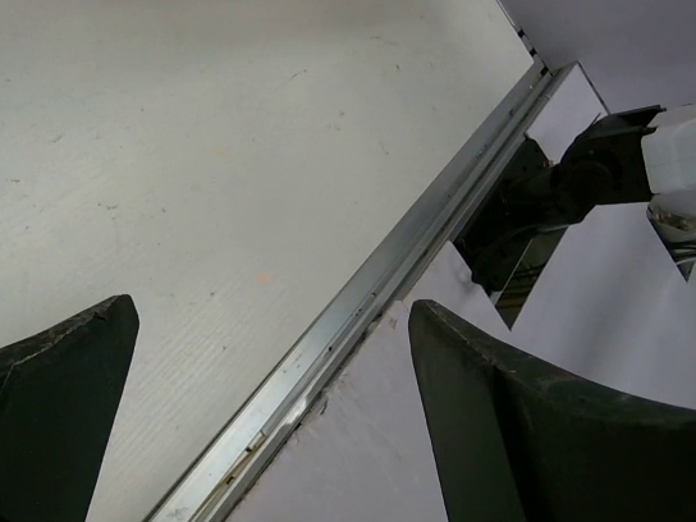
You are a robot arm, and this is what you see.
Q: The metal edge rail sits on which side of the fingers, left or right?
A: Left.
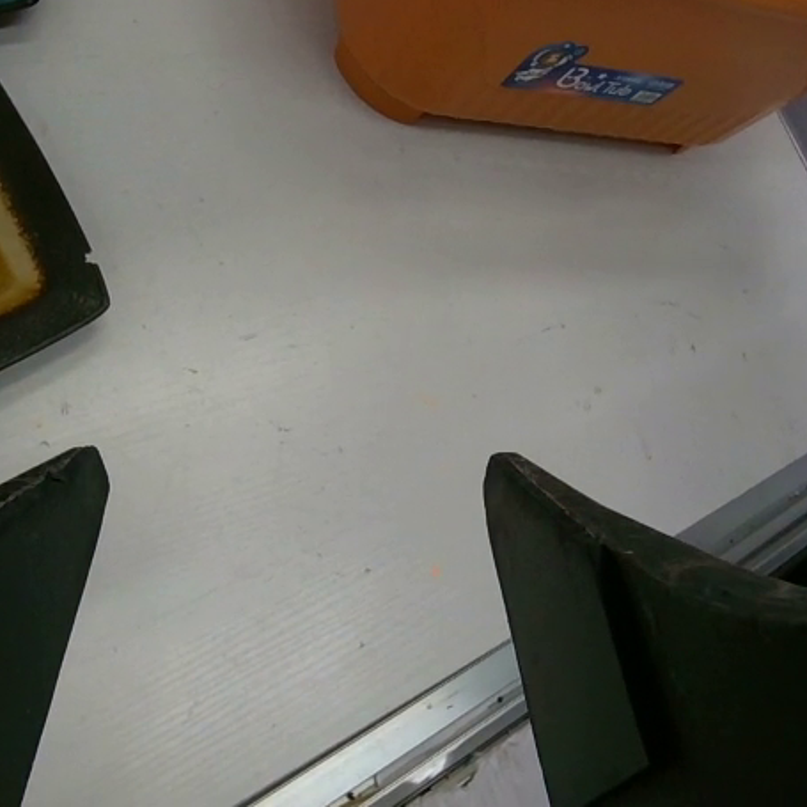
Q: The orange plastic bin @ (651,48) sits on which side of the fingers, left or right?
A: Right.
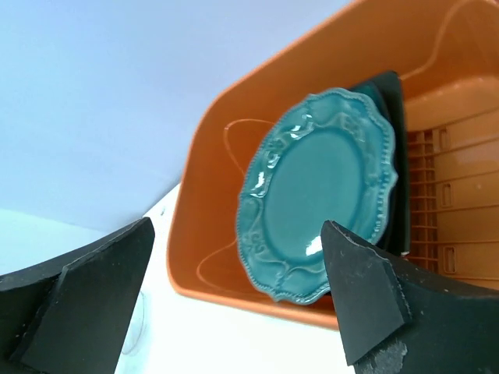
Q: The blue plate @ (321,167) sits on which side of the fingers, left or right?
A: Right.
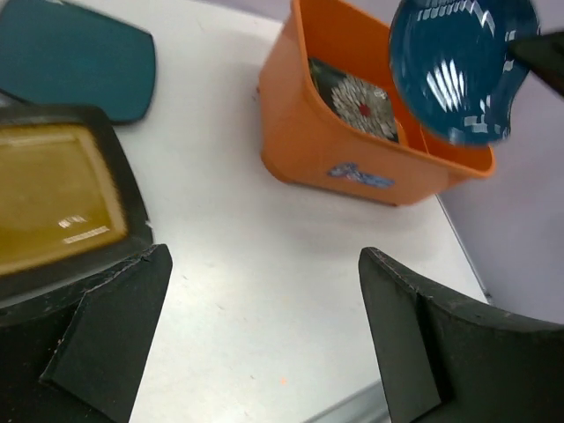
Q: The orange plastic bin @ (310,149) sits on which side of the fingers, left or right?
A: Right.
